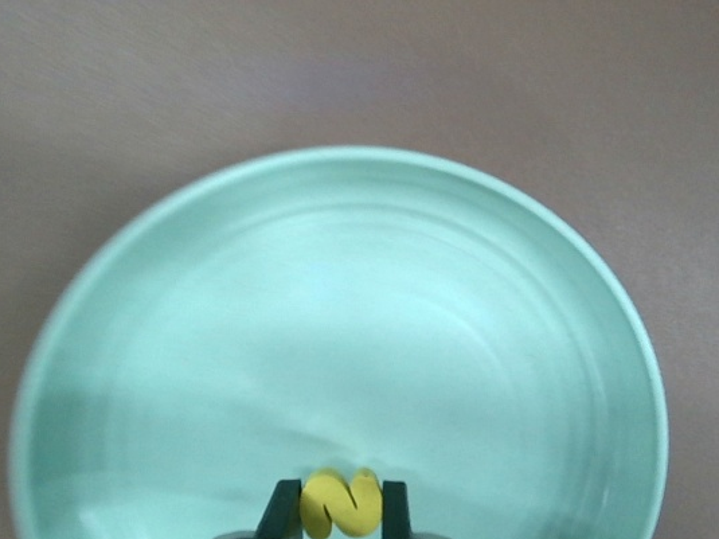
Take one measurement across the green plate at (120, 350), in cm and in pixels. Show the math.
Actual size ≈ 18.7 cm
Edges: (27, 365), (661, 386)
Size in the image = √((661 - 27)² + (386 - 365)²) = 634 px
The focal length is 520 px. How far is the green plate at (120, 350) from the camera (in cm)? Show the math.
Distance from the camera = focal length × actual size / size in the image = 520 × 18.7 / 634 = 15.3 cm
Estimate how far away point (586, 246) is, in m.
0.151
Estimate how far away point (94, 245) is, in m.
0.164
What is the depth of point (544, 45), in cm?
16.8
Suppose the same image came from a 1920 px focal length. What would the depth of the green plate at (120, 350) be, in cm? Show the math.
Distance from the camera = focal length × actual size / size in the image = 1920 × 18.7 / 634 = 56.6 cm
